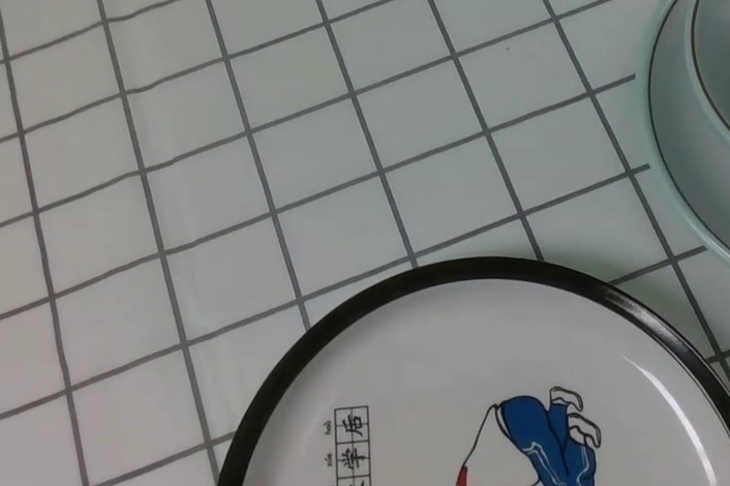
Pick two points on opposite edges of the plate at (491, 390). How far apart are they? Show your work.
Physical size ≈ 16.1 cm
Edges: (263, 384), (720, 384)
Size in the image = 720 - 263 = 457 px
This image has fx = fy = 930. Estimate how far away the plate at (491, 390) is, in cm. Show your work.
Distance from the camera = focal length × physical size / size in the image = 930 × 16.1 / 457 = 32.8 cm
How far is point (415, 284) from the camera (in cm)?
34.6
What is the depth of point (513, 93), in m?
0.40
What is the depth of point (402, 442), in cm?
34.0
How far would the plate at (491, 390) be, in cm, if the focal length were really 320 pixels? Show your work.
Distance from the camera = focal length × physical size / size in the image = 320 × 16.1 / 457 = 11.3 cm
